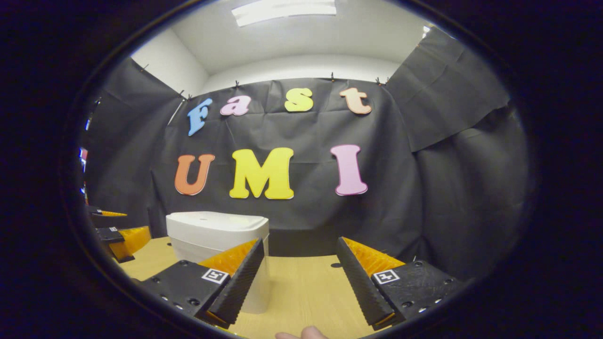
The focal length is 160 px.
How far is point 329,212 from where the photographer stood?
2.250 ft

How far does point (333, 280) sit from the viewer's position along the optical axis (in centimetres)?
40.9

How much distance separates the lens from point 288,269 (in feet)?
1.736

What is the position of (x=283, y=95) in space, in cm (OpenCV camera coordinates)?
(-13.7, -63.4, 91.4)

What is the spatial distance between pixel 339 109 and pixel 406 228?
2.908ft

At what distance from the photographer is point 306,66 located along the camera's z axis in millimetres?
1418

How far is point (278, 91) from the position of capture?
3.042ft

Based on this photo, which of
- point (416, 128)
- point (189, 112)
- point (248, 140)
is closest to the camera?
point (416, 128)

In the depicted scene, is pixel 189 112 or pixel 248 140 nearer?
pixel 248 140

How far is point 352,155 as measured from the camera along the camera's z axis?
0.742 metres

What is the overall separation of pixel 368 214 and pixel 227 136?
972mm

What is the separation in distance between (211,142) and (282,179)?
0.570 m

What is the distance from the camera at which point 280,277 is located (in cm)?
45.2

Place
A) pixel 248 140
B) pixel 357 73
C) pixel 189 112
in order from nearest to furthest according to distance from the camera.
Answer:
pixel 248 140 < pixel 189 112 < pixel 357 73

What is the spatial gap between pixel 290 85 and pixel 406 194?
1.124 m

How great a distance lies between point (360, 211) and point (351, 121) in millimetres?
582

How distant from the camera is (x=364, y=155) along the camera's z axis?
731 millimetres

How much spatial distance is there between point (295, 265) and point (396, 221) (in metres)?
0.566

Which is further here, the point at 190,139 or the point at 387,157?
the point at 190,139

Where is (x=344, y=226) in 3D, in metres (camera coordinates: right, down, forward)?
(0.202, 0.291, 0.678)

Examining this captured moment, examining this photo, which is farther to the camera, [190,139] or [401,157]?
[190,139]

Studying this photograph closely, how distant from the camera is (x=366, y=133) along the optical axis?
2.483 feet

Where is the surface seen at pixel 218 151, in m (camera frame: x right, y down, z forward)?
(-0.527, -0.165, 0.810)
